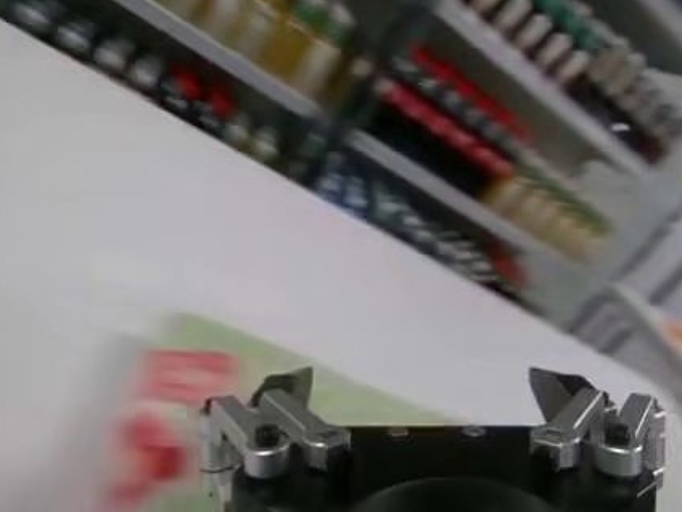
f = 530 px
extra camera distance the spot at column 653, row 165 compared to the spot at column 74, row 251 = 122 cm
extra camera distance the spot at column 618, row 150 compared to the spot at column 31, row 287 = 116 cm
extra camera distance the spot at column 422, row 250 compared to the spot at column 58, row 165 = 113 cm
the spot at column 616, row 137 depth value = 145 cm
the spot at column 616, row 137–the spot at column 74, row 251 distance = 152 cm
